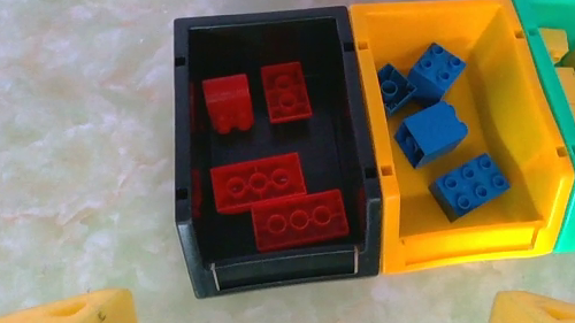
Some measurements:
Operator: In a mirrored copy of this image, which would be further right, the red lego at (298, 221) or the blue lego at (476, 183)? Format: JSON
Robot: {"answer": "the red lego"}
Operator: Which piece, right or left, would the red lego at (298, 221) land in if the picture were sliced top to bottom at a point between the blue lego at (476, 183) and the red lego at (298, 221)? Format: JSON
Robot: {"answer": "left"}
